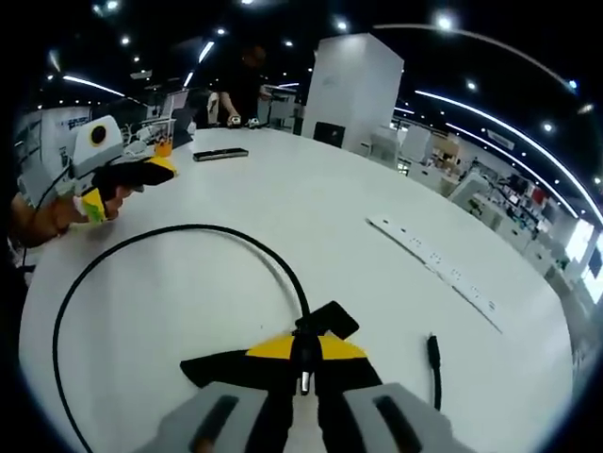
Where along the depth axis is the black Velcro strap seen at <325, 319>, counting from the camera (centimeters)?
I'd say 15.4cm.

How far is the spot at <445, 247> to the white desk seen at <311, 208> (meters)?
Just about 0.256m.

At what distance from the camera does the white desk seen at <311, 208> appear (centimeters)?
Estimated at 31.7cm.

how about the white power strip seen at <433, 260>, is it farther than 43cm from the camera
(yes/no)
no

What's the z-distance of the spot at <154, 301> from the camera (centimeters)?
Looks like 13.0cm.

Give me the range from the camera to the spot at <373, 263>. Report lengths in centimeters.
22.6cm or so.

